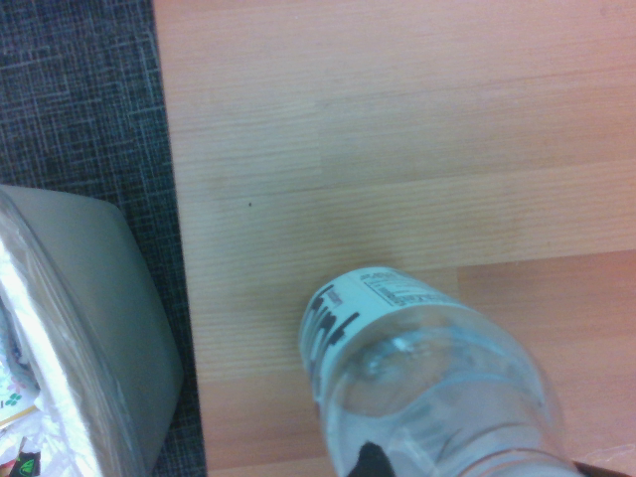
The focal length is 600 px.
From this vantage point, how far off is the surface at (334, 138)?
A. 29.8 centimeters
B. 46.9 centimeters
A
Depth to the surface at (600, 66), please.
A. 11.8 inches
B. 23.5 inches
A
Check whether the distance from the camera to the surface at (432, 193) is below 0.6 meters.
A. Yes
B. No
A
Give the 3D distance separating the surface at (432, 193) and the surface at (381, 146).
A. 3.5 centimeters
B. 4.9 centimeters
A
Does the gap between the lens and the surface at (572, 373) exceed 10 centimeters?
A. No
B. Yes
B
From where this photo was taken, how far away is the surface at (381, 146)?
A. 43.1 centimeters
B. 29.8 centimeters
B
